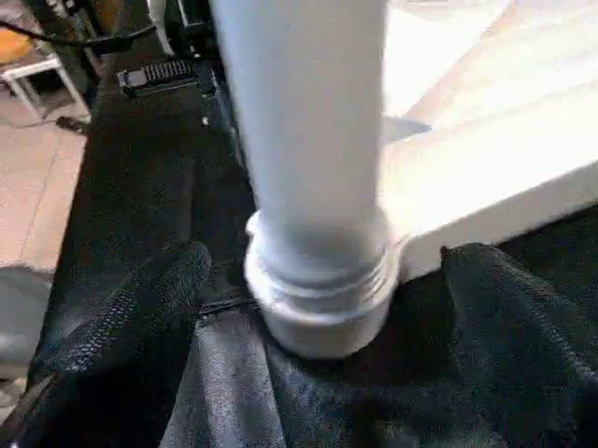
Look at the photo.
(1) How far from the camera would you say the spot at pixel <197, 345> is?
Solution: Around 17.7 cm
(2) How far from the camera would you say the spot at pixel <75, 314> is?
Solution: Around 19.0 cm
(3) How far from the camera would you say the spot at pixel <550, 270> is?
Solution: Around 18.3 cm
